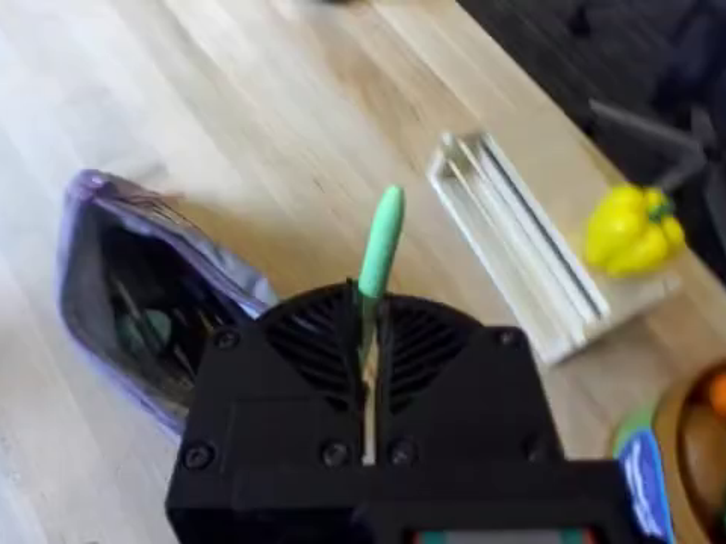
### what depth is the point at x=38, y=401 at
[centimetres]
About 37.0 centimetres.

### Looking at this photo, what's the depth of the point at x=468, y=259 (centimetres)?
I'd estimate 47.0 centimetres.

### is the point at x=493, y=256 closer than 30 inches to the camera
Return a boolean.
true

